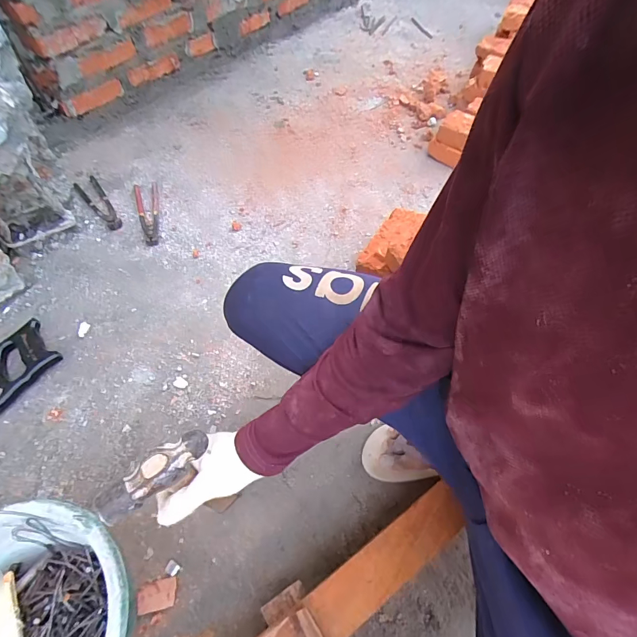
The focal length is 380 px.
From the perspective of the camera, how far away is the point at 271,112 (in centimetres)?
122.9

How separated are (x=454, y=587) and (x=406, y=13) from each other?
200.3cm

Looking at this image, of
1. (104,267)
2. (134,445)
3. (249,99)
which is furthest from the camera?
(249,99)

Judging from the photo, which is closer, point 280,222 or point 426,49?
point 280,222

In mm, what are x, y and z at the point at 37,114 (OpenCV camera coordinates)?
(-750, -543, 1025)

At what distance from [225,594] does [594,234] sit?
632mm

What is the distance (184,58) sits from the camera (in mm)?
1221

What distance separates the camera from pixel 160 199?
0.981 meters

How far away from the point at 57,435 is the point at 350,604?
1.820ft

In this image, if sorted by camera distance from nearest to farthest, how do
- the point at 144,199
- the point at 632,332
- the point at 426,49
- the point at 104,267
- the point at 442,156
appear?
the point at 632,332
the point at 104,267
the point at 144,199
the point at 442,156
the point at 426,49

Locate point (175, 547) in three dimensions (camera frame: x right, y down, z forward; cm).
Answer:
(-21.5, 34.5, 58.0)

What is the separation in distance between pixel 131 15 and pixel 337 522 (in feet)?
4.363

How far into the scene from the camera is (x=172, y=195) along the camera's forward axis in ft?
3.306

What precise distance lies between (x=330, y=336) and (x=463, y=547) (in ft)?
1.335

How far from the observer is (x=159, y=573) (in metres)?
0.560

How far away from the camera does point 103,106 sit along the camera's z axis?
1.111 meters

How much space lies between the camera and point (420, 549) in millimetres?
485

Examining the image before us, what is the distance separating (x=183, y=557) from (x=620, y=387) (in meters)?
0.619

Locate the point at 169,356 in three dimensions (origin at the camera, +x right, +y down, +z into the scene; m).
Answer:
(-0.292, 0.074, 0.756)

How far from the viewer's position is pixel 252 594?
1.807ft

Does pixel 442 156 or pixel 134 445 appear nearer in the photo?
pixel 134 445

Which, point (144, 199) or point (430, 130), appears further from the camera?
point (430, 130)

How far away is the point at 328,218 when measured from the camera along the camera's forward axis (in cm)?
98.3
